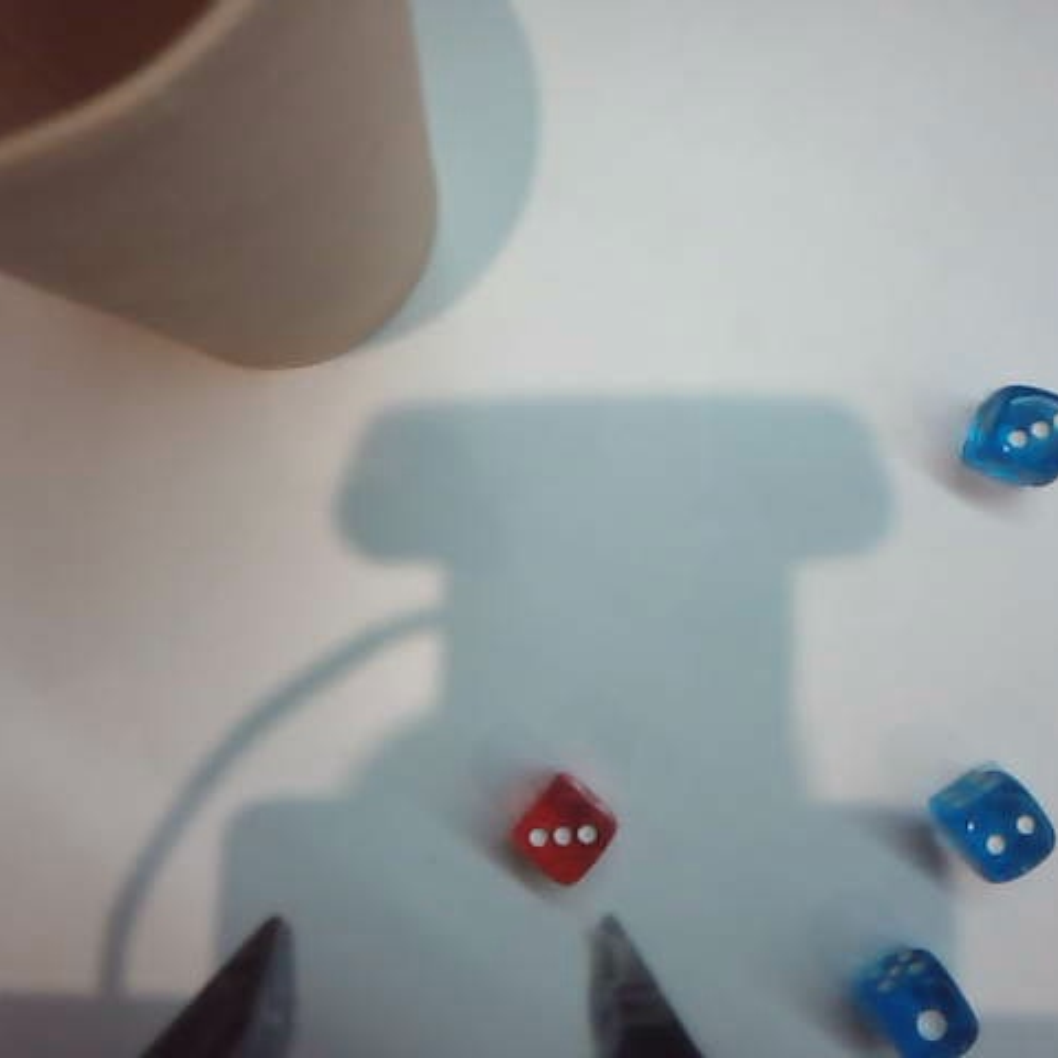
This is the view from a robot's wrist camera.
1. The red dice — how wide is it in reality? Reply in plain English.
The red dice: about 12 mm.
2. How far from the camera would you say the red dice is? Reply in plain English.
It's roughly 147 mm from the lens.
